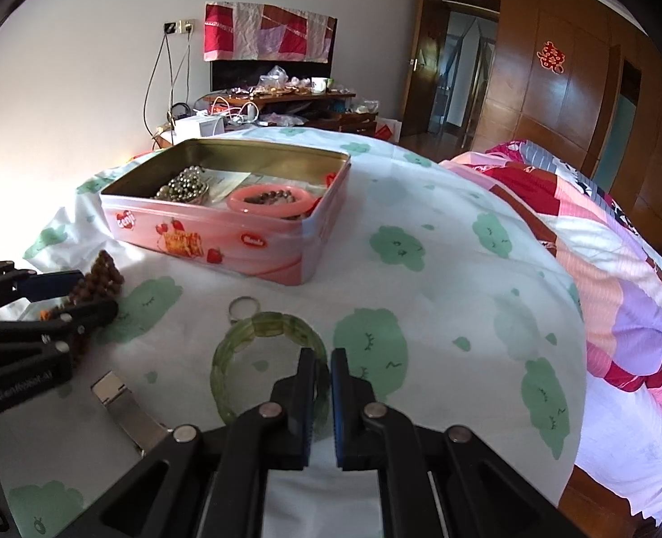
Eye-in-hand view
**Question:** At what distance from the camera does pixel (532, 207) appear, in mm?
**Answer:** Its depth is about 540mm.

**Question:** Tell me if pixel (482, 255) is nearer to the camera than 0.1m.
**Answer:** No

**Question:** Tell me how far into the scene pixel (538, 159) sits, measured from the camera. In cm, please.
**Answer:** 87.2cm or so.

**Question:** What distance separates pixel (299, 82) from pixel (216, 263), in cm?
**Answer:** Roughly 153.7cm.

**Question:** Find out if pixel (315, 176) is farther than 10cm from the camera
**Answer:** Yes

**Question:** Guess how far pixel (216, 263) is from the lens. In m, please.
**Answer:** Looks like 0.183m.

